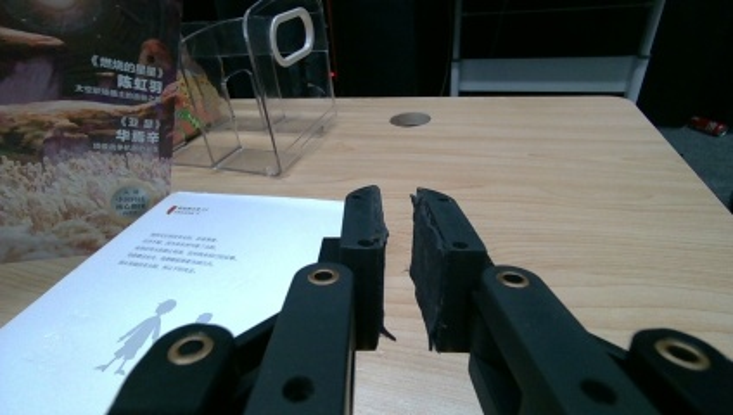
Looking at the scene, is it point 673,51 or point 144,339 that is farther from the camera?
point 673,51

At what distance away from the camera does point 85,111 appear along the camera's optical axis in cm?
23.3

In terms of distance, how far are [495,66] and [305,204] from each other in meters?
1.74

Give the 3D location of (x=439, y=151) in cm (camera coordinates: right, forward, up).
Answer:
(7.5, 37.4, 5.7)

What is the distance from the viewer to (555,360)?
5.2cm

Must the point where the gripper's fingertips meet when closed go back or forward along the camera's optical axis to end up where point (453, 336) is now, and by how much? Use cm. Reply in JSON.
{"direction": "back", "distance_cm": 3.1}

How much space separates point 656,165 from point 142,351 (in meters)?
0.39

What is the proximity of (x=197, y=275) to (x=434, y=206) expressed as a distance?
146 mm

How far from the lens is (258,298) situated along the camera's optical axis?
0.575ft

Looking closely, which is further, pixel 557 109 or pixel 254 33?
pixel 557 109

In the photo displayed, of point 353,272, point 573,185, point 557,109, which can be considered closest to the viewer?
point 353,272

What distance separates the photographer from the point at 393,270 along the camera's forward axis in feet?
0.78

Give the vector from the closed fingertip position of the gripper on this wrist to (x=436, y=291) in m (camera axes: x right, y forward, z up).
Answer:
(0.006, -0.031, -0.010)

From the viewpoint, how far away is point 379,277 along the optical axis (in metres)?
0.08

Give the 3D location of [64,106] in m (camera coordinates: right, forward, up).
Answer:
(-0.181, 0.225, 0.062)

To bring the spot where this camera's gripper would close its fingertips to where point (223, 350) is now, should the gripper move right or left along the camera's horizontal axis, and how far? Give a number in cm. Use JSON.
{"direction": "left", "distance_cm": 3.0}

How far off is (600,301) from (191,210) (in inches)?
9.89

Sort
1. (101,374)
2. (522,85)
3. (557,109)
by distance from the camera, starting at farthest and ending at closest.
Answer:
1. (522,85)
2. (557,109)
3. (101,374)

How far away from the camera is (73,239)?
24.6 centimetres

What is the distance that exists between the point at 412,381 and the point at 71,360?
0.481ft

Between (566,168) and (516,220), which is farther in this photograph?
(566,168)

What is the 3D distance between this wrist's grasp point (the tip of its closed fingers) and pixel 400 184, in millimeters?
218

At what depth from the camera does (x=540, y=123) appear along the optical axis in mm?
408

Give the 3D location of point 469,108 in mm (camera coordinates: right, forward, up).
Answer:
(131, 471, 126)

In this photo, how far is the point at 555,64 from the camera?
164.7 cm

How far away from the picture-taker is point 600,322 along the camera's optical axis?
19.1 cm

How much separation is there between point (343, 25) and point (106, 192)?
1857mm
